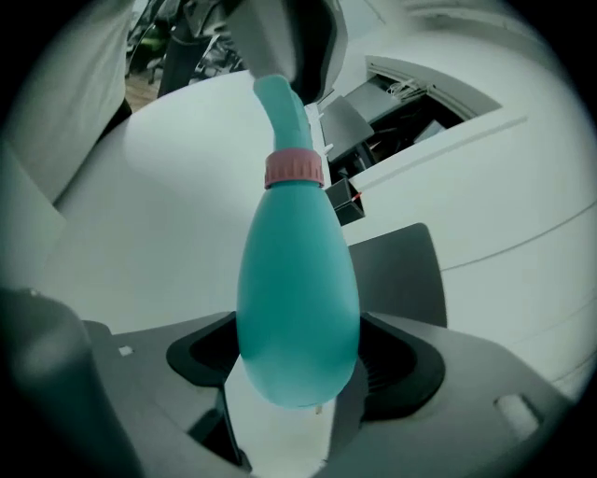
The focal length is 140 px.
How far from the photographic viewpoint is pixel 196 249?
169 millimetres

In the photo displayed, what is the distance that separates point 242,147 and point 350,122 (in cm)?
60.8

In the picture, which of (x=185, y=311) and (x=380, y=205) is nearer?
(x=185, y=311)

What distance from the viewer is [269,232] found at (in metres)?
0.07

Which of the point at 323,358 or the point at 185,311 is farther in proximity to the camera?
the point at 185,311

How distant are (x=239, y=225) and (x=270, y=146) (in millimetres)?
279

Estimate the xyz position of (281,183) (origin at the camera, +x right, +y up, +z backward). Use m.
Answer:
(-0.010, 0.032, -0.079)

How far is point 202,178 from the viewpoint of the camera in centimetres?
19.9

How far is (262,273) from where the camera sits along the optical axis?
0.236 feet

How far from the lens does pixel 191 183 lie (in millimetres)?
183

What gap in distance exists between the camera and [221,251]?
195mm

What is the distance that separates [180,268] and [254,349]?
0.15 metres

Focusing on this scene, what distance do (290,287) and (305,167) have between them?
0.07 meters

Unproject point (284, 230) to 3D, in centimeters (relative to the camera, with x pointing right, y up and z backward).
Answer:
(-0.7, 0.5, -7.4)

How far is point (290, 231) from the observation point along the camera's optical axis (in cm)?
7.3

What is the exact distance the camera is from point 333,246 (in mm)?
75

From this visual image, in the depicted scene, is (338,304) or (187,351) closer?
(187,351)

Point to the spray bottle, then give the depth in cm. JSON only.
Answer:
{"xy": [298, 281], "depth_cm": 6.7}
